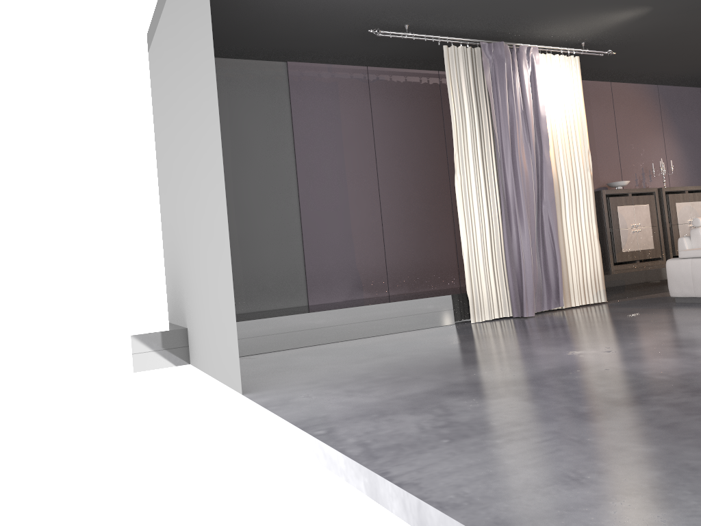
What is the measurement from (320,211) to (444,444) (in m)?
4.63

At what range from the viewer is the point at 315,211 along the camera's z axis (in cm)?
670

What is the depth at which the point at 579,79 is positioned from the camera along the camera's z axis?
6.99 meters

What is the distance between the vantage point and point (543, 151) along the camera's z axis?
646cm

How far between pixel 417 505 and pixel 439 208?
579cm

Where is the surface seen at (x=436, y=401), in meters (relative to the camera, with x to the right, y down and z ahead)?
(0.42, 0.82, 2.93)

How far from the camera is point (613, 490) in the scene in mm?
1701

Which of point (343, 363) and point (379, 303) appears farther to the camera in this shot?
point (379, 303)

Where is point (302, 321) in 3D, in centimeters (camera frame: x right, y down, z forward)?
(-43, 80, 546)

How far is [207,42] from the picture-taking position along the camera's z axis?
3775 millimetres

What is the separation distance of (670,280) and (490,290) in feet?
6.11

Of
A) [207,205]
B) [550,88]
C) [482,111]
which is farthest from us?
[550,88]

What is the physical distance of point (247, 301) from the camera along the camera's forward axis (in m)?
6.31

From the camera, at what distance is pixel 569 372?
3309 mm

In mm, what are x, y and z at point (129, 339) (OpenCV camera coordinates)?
(-1796, 865, 4932)

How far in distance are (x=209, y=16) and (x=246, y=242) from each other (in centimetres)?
304

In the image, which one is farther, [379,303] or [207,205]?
[379,303]

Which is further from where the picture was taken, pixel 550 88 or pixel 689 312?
pixel 550 88

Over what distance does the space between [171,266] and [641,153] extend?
23.1ft

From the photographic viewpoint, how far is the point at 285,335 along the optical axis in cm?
538

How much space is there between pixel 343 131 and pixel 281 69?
0.97 meters

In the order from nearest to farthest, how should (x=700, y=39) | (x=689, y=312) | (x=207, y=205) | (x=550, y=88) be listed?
(x=207, y=205) < (x=689, y=312) < (x=550, y=88) < (x=700, y=39)

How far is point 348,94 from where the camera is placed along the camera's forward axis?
7003 mm
